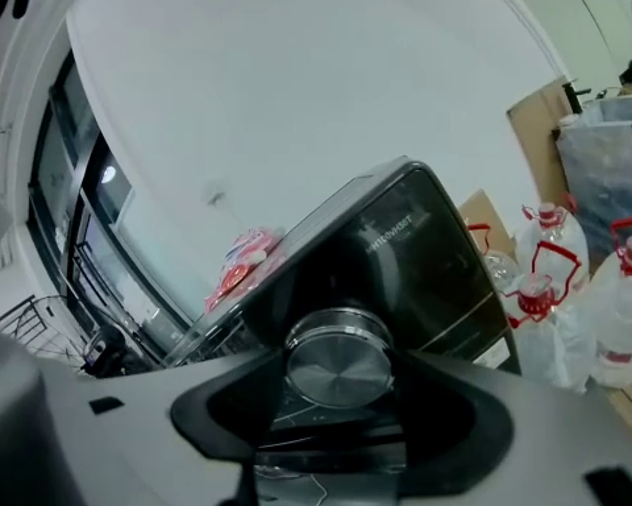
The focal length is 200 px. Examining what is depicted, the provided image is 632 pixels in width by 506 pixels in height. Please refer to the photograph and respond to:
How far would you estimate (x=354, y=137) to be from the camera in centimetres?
71.8

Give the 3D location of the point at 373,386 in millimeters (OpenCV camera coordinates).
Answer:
(30, 72, 91)

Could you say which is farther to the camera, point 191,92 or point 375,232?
point 191,92

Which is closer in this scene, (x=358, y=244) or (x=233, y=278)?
(x=358, y=244)

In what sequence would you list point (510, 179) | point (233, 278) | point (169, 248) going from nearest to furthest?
point (233, 278) → point (510, 179) → point (169, 248)

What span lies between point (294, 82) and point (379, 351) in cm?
94.4

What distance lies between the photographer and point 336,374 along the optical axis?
0.307ft

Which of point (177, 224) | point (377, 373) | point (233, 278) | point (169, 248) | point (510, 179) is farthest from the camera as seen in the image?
point (169, 248)

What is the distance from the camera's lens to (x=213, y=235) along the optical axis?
952 mm

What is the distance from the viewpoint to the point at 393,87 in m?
0.620

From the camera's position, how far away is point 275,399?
0.082 m

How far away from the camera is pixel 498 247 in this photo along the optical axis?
74.3 centimetres

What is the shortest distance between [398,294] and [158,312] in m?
2.250

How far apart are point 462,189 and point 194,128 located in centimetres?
125.5

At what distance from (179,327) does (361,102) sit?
2.096 meters

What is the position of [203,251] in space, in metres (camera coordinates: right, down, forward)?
(-0.598, -0.012, 0.992)

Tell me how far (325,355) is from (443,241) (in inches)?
3.33

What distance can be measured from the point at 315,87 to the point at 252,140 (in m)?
0.337

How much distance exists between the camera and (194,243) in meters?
0.982

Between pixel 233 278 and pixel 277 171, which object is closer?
pixel 233 278

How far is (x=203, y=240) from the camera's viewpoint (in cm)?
97.0

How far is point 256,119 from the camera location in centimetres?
73.5

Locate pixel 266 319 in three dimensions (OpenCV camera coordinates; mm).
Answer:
(-29, 39, 113)
